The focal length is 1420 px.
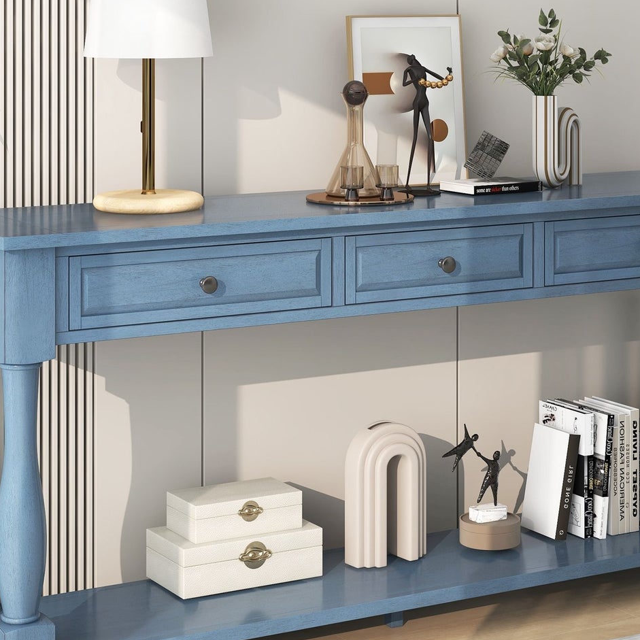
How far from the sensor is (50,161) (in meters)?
2.98

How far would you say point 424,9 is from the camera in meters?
3.32

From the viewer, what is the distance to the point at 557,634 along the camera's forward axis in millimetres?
3109

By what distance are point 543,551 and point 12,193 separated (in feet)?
4.66

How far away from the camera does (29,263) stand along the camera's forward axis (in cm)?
247

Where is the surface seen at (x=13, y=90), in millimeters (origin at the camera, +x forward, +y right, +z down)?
(2928, -625, -468)

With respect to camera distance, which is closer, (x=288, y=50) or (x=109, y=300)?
(x=109, y=300)

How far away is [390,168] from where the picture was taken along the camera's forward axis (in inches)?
119

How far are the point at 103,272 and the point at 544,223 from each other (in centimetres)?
97

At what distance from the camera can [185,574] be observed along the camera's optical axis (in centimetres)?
291

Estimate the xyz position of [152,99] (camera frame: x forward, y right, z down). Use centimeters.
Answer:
(285, -33, -44)

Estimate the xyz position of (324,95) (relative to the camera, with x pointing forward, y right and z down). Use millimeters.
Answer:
(3243, 11, -510)

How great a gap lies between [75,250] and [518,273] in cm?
96

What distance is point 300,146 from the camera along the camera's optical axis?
10.6 feet

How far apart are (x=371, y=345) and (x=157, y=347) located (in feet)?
1.75

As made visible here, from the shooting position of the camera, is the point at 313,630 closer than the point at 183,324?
No

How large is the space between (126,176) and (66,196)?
0.14 meters

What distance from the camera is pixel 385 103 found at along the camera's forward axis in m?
3.25

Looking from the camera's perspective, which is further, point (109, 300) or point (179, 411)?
point (179, 411)

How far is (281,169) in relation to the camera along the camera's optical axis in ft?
10.6

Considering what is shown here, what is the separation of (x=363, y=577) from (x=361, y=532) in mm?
98
